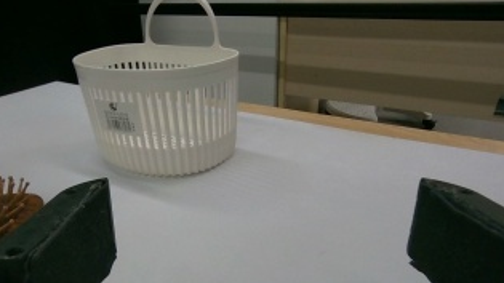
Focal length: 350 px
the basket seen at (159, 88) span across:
0.14 m.
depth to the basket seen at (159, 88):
0.28 m.
